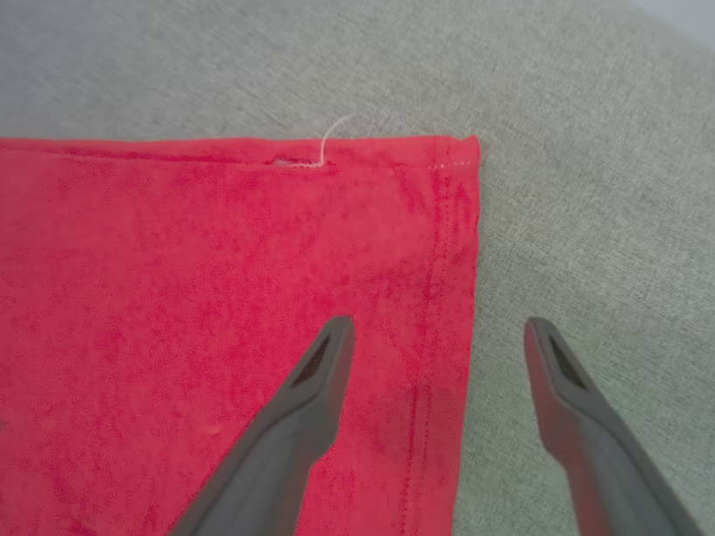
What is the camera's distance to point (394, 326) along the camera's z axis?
0.523 ft

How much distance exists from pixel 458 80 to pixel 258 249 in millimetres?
111

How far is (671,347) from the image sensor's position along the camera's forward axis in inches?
6.02

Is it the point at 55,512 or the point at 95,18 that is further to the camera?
the point at 95,18

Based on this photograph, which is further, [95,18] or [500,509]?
[95,18]

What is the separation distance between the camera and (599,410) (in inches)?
2.87

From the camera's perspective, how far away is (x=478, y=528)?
149 millimetres

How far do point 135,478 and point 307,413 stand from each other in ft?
0.342

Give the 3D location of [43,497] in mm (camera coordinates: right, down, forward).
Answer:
(-102, 75, 158)

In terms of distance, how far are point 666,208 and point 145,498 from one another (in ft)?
0.733

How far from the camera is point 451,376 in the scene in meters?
0.154

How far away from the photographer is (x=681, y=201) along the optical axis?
164 millimetres

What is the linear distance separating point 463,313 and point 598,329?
5.3 centimetres

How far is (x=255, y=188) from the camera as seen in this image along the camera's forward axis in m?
0.182

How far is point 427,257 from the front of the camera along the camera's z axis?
0.168 meters

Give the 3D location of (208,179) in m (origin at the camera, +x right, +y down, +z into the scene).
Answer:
(-0.059, -0.035, 0.183)
